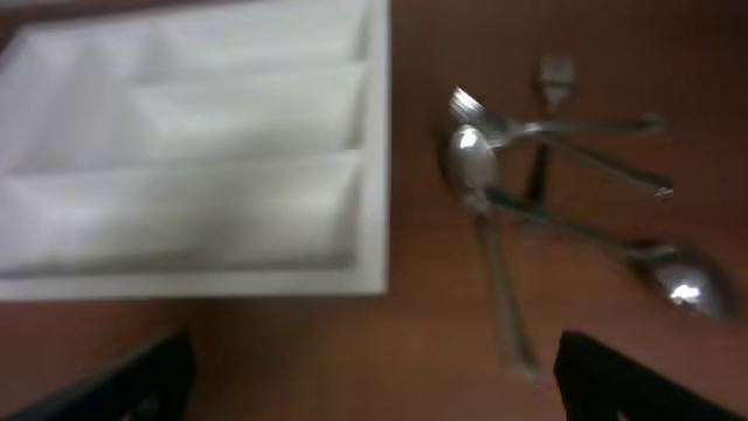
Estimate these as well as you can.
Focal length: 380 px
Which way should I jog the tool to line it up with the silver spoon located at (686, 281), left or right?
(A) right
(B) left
(A) right
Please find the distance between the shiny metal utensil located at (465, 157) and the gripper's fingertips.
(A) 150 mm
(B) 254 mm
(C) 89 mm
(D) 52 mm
(B) 254 mm
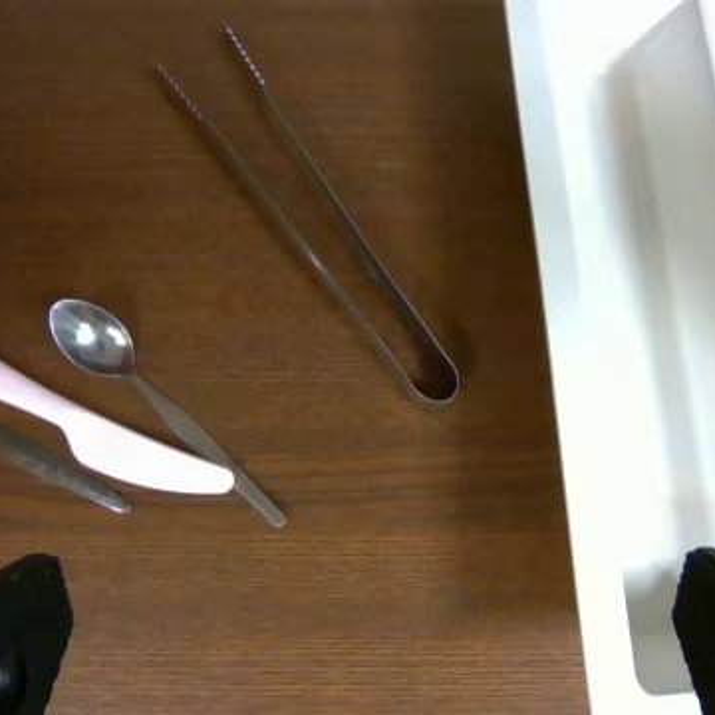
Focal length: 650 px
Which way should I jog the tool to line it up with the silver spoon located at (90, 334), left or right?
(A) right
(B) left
(B) left
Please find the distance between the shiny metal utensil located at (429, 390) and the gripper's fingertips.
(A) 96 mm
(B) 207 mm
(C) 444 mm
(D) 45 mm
(B) 207 mm
